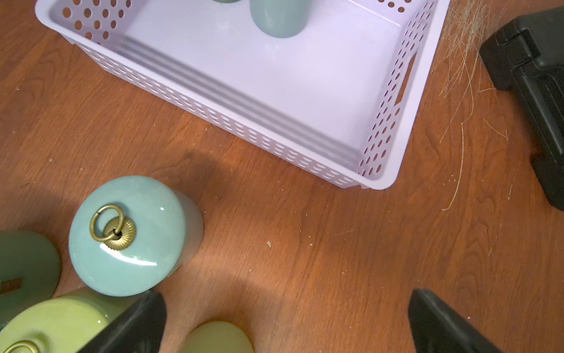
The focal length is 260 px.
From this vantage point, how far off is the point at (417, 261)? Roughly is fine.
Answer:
0.30 metres.
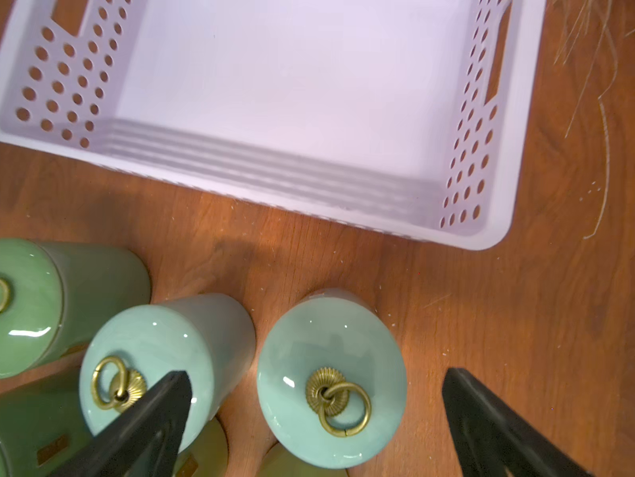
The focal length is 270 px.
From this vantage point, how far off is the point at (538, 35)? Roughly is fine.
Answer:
0.15 metres.
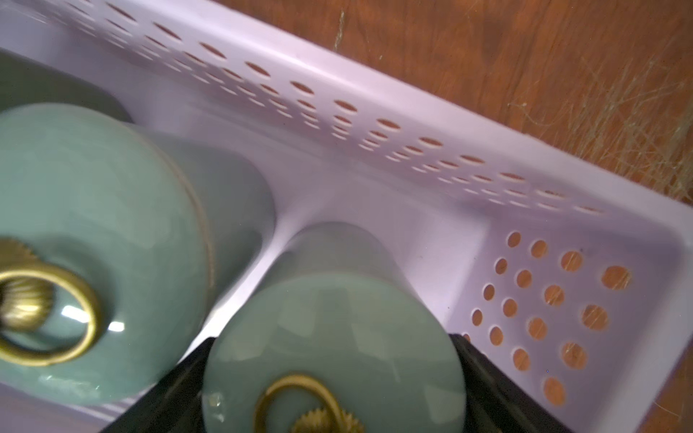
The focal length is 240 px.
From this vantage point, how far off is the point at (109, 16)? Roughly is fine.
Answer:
0.08 metres.
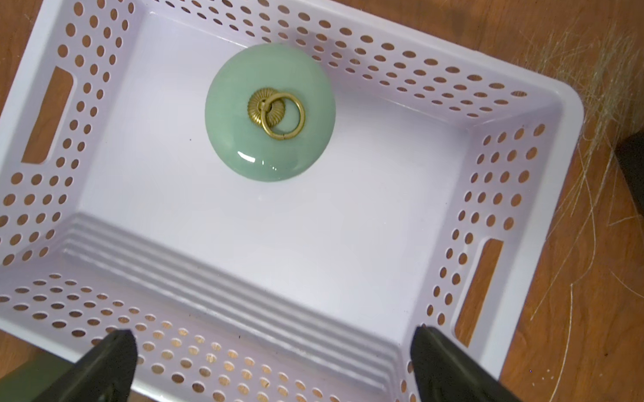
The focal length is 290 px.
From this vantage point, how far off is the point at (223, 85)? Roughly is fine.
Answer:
0.16 metres.
